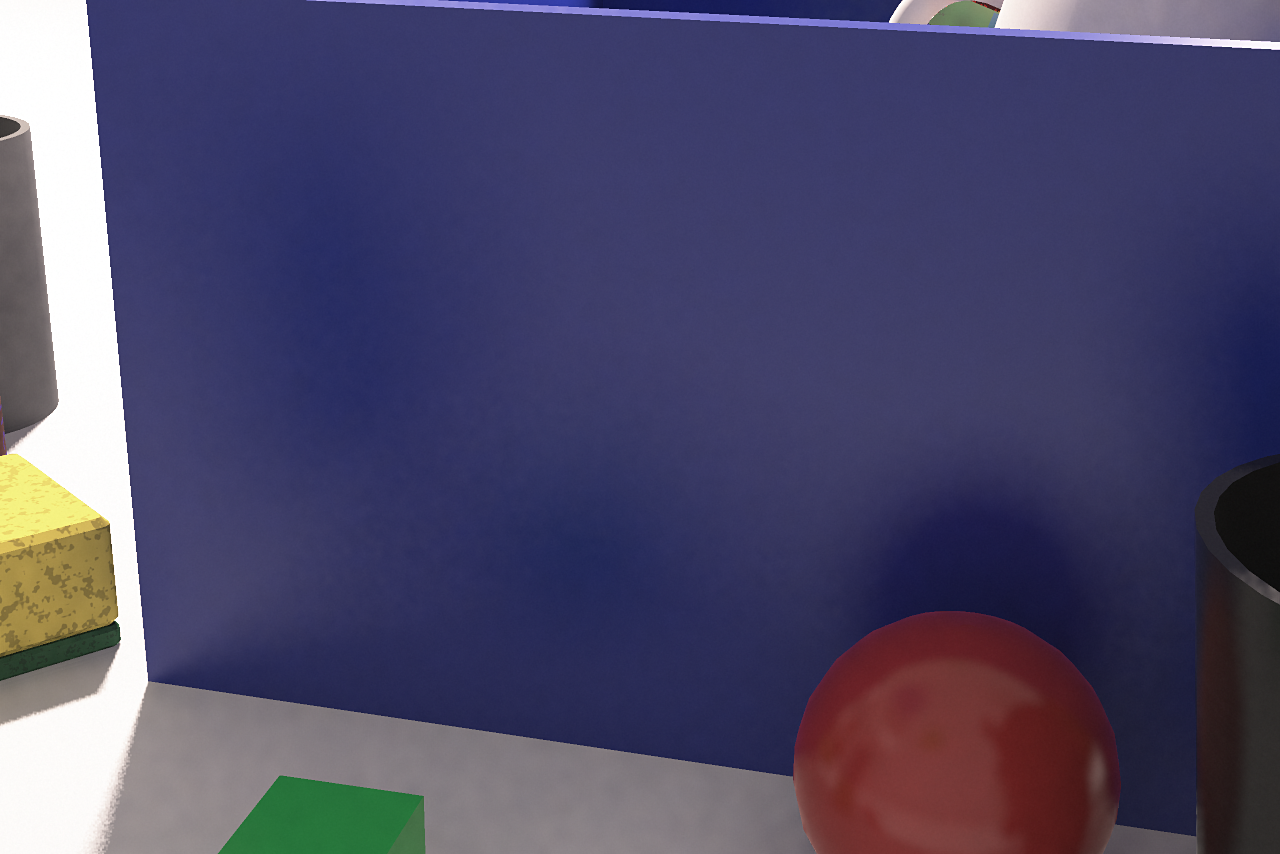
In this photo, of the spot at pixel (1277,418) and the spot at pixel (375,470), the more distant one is the spot at pixel (375,470).
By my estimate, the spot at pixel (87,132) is 109.4 centimetres from the camera.
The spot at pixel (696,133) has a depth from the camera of 35.8 centimetres.
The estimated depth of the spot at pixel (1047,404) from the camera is 35.9 centimetres.
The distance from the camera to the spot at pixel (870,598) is 38.3 centimetres.
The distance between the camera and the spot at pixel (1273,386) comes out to 34.6 centimetres.
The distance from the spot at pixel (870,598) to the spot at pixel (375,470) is 11.7 centimetres.
